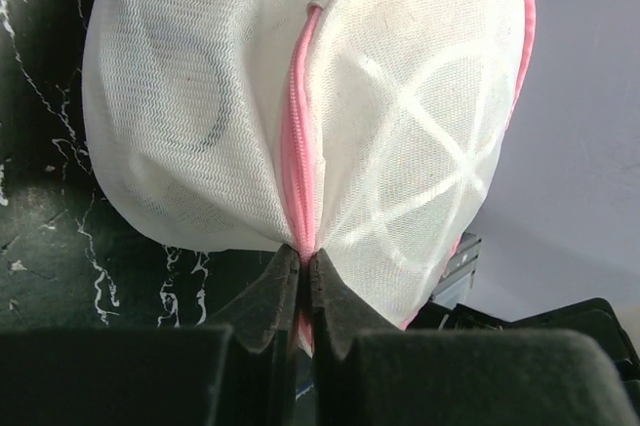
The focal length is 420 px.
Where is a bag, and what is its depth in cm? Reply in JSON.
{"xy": [301, 90], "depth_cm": 12.3}
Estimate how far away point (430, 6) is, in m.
0.138
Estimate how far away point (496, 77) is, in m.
0.157
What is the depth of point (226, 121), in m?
0.128
